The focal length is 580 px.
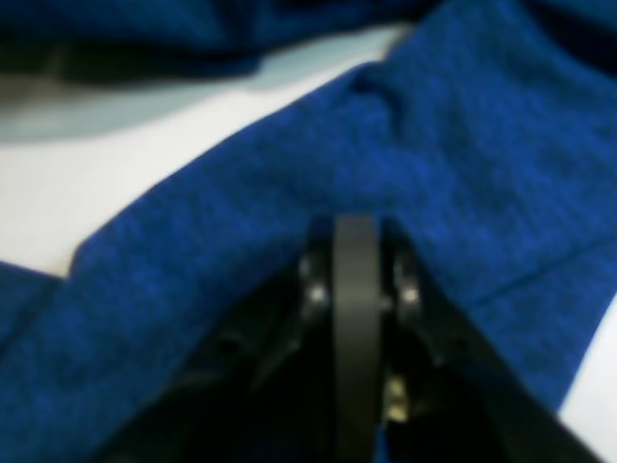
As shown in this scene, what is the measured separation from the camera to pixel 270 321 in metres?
0.090

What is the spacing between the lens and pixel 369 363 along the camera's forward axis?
0.093 m

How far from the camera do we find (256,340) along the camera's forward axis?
0.280 feet

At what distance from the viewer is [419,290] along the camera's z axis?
0.094 meters

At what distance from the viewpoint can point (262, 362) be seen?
0.082 metres

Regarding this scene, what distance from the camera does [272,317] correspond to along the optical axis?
9.2cm
